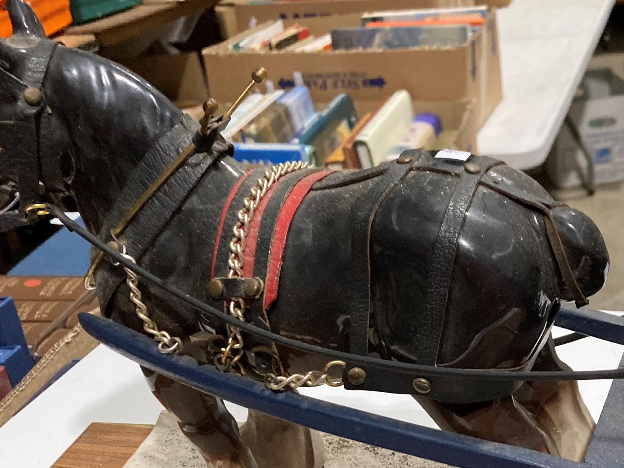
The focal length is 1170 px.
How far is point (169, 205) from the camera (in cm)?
114.7
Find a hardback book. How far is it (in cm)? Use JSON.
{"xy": [400, 37], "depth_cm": 193.1}
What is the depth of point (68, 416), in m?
1.608
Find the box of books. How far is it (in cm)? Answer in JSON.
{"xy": [373, 58], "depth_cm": 187.0}
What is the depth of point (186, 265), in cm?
115.6
